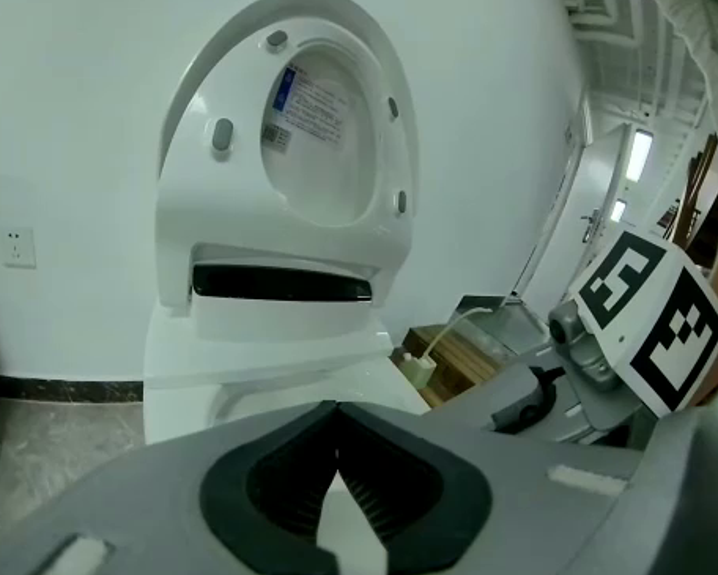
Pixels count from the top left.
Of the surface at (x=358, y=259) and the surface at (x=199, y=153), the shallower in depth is the surface at (x=199, y=153).
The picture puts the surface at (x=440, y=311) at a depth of 119.9 cm.
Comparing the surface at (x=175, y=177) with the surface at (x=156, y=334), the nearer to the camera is the surface at (x=175, y=177).
